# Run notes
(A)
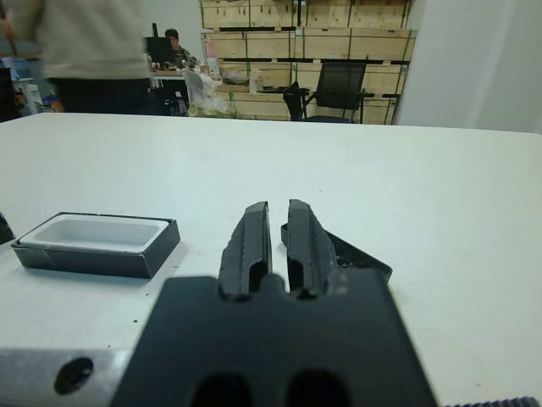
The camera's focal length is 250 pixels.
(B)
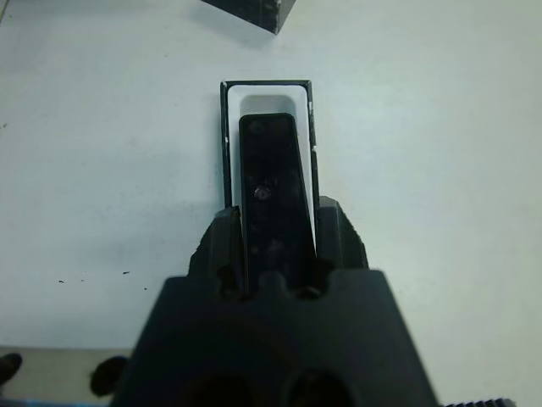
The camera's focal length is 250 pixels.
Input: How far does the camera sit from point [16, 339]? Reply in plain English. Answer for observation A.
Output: Point [16, 339] is at a depth of 13.8 centimeters.
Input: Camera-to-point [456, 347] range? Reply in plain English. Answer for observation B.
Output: The camera sees point [456, 347] at a depth of 15.1 centimeters.
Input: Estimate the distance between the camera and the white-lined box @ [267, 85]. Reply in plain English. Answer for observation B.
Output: Measured from the camera, the white-lined box @ [267, 85] is 13.4 centimeters away.
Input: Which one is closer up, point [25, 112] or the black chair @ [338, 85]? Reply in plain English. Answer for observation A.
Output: Of point [25, 112] and the black chair @ [338, 85], the one in front from the camera's view is the black chair @ [338, 85].
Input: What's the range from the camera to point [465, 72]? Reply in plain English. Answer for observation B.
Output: The estimated depth of point [465, 72] from the camera is 16.4 centimeters.
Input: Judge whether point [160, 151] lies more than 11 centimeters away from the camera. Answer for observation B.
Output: Yes
